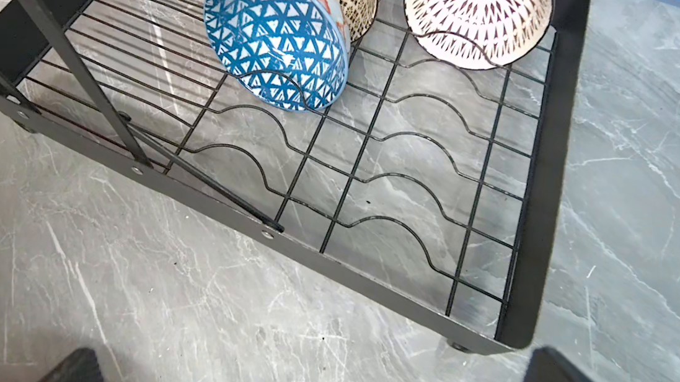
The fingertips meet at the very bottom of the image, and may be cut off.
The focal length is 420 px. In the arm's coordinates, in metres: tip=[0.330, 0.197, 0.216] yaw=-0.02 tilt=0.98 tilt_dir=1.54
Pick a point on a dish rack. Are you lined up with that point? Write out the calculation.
Dish rack: pixel (403, 187)
Going straight down, the gripper lands at: (318, 381)
Gap right in the picture: about 0.065 m
Gap up in the picture: about 0.125 m
Picture right, in the arm's axes = (cos(yaw), sin(yaw)) = (cos(-0.02), sin(-0.02)) = (1.000, -0.020)
Picture up, in the arm's axes = (-sin(yaw), cos(yaw)) = (0.020, 1.000)
Move = gap right * picture right + gap up * picture up = 0.065 * (1.000, -0.020) + 0.125 * (0.020, 1.000) = (0.068, 0.124) m
Goal = tip + move = (0.330, 0.197) + (0.068, 0.124) = (0.398, 0.321) m
Length of the move = sqrt(0.068^2 + 0.124^2) = 0.141 m
Lined up (within 0.02 m)? 0.141 >= 0.02, so no
